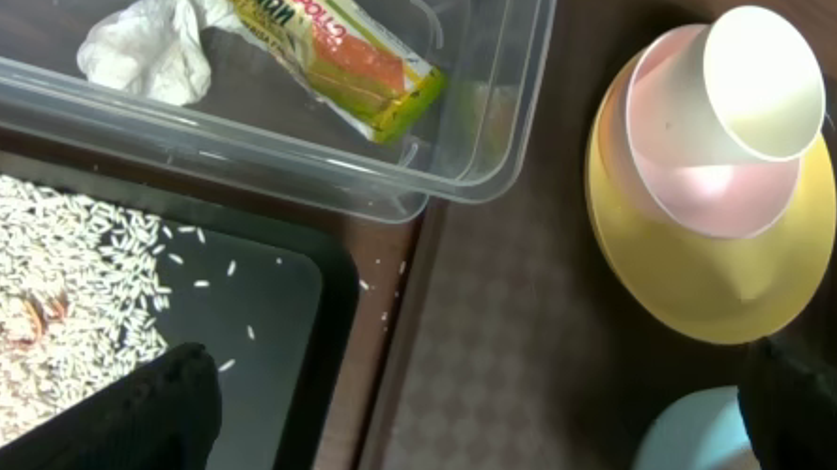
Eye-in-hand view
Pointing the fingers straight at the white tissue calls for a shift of thirteen centimetres left and zero centimetres up.
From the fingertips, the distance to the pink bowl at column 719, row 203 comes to thirty centimetres.
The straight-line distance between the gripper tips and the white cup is twenty-seven centimetres.
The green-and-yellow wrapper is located twenty-three centimetres from the end effector's fingertips.
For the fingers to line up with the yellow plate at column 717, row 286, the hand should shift fifteen centimetres right.
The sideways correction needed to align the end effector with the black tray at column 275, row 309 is nine centimetres left.
